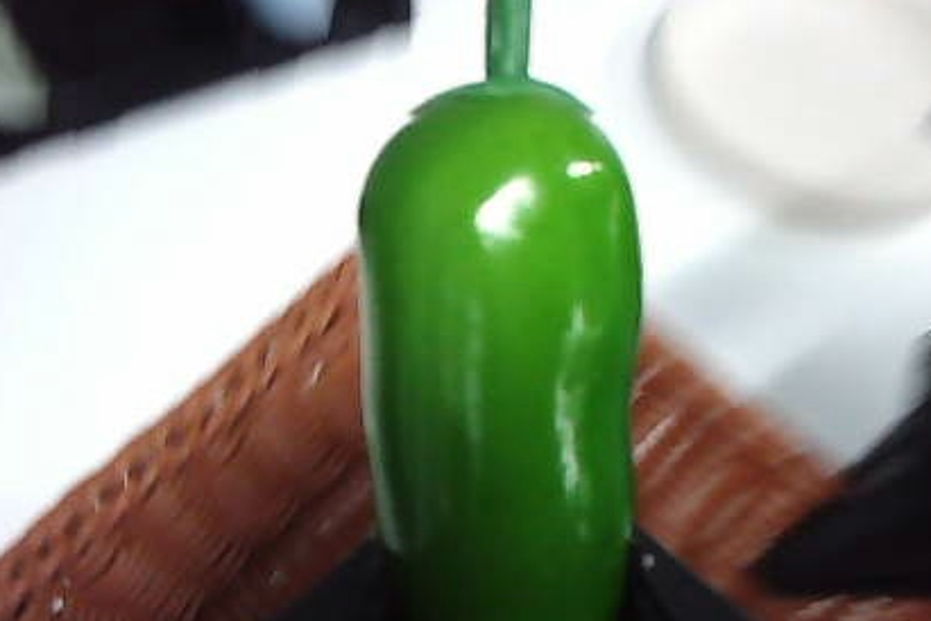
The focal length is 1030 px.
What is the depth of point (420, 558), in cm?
10.4
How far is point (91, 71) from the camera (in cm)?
53.7
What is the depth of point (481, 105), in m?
0.096
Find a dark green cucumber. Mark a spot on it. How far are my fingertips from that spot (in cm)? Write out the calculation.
Where the fingertips would meet: at (510, 562), depth ≈ 13.3 cm
Dark green cucumber: at (499, 400), depth ≈ 9.4 cm
Ahead = object depth − fingertip depth = 9.4 − 13.3 = -3.9 cm
Right of the fingertips ≈ -0.1 cm
Down from the fingertips ≈ -2.3 cm
Distance = √(ahead² + right² + down²) = √((-3.9)² + (-0.1)² + (-2.3)²) = 4.5 cm
